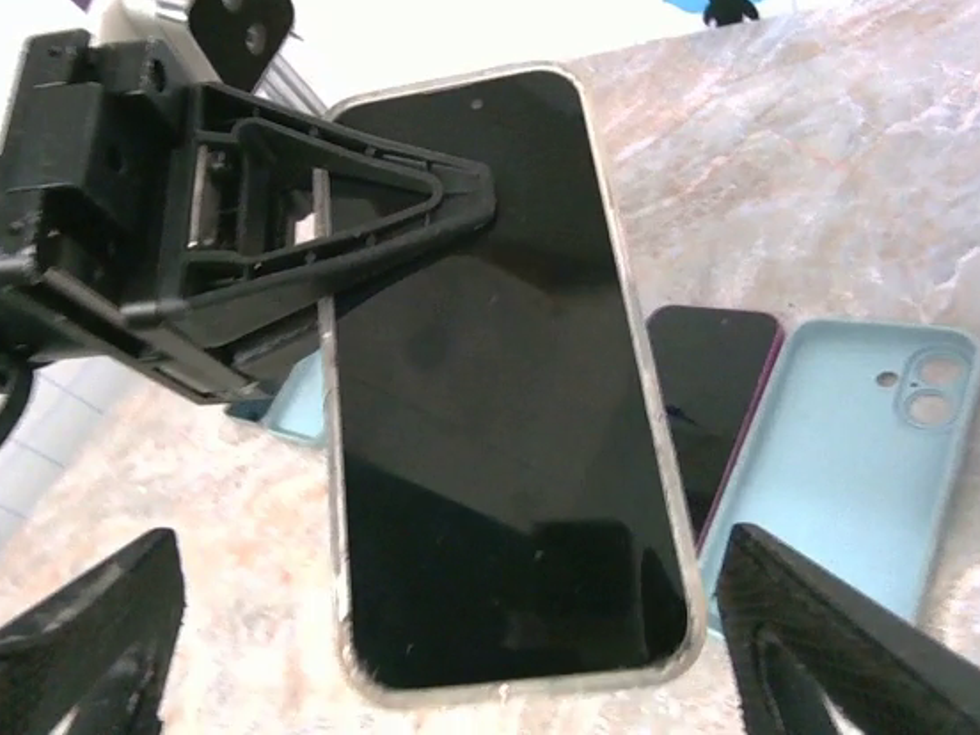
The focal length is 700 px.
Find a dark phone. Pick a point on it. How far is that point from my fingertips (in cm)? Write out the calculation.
Where the fingertips would meet: at (453, 563), depth ~ 9.5 cm
Dark phone: at (508, 521), depth ~ 14.6 cm
Ahead = object depth - fingertip depth = 14.6 - 9.5 = 5.1 cm
Right of the fingertips ~ 1.3 cm
Down from the fingertips ~ 1.0 cm
Distance = sqrt(ahead**2 + right**2 + down**2) = sqrt(5.1**2 + 1.3**2 + 1.0**2) = 5.4 cm
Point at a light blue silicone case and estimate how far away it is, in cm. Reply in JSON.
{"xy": [840, 473], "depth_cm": 27.9}
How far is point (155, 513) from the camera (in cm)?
56.5
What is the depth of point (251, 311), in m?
0.16
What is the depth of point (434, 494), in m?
0.15
